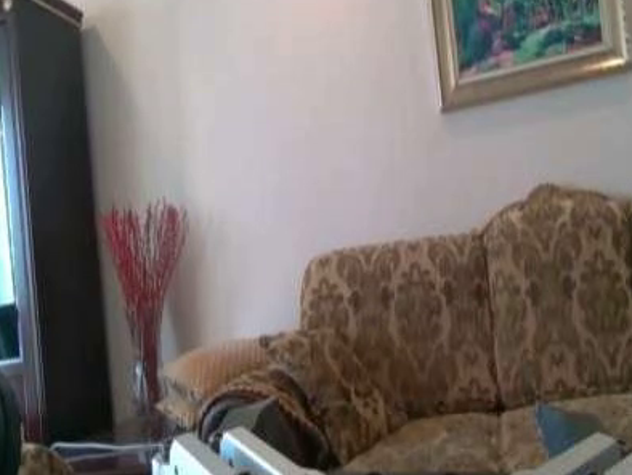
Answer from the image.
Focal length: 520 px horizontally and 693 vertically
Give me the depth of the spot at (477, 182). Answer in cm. About 222.0 centimeters from the camera.
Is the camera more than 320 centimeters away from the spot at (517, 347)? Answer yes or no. no
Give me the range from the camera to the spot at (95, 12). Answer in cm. Close to 288.2 centimeters.
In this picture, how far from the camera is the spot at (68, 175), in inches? 105.3 inches or so.
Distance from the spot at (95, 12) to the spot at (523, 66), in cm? Looks like 219.1 centimeters.
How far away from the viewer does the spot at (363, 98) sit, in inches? I'd say 94.5 inches.
